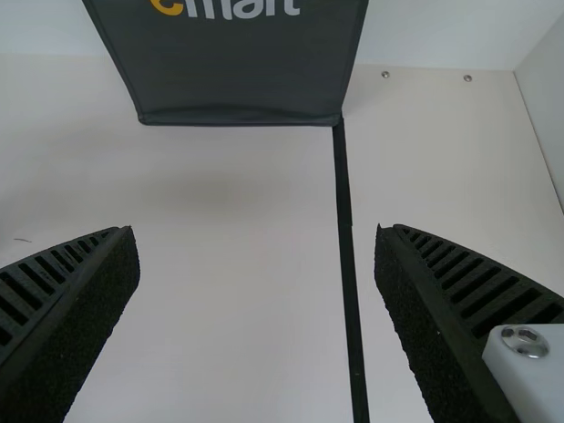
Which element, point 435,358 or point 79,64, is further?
point 79,64

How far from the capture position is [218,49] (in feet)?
1.32

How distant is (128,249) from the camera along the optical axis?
0.360ft

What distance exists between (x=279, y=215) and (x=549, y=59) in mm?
467

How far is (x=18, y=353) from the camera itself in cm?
6.5

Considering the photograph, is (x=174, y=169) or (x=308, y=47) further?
(x=174, y=169)

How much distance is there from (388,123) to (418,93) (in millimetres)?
86

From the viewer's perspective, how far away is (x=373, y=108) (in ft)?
1.83

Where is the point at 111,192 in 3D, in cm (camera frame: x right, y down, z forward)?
(-22.8, -2.5, 47.7)

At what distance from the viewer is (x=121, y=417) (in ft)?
1.20

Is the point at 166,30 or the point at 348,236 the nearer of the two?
the point at 166,30

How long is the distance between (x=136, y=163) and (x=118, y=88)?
145mm

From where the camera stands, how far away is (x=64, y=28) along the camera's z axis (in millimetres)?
538

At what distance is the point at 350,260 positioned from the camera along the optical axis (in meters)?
0.45

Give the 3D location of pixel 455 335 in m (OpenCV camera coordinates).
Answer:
(0.034, 0.025, 0.070)

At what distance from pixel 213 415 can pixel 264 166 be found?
1.020ft

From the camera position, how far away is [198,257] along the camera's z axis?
1.456ft

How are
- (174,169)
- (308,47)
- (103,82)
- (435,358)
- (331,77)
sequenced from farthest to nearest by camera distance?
(103,82) > (174,169) > (331,77) > (308,47) > (435,358)

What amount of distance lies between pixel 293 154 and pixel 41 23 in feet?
1.40

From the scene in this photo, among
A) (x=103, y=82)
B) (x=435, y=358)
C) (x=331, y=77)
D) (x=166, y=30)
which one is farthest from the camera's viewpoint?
(x=103, y=82)

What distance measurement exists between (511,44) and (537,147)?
0.17 metres

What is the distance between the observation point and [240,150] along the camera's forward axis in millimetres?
513

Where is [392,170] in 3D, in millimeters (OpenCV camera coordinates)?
(157, -58, 510)
